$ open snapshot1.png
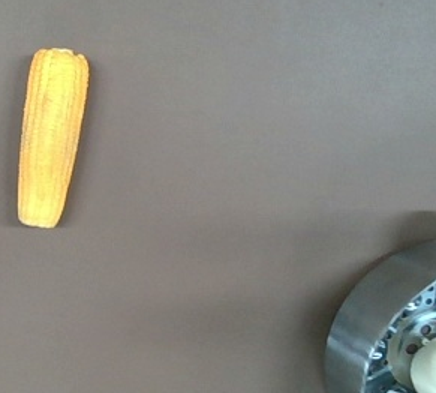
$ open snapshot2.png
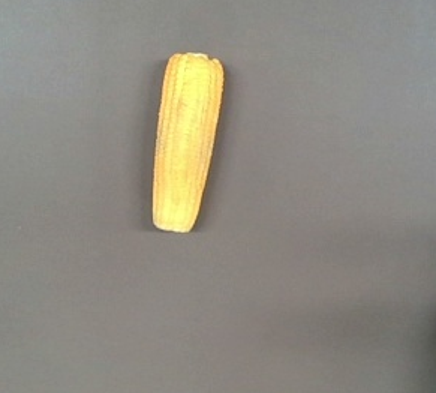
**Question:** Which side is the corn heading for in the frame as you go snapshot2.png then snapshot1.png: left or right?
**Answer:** left

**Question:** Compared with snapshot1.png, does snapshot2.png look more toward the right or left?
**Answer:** left

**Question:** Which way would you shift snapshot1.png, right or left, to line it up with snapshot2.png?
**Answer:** right

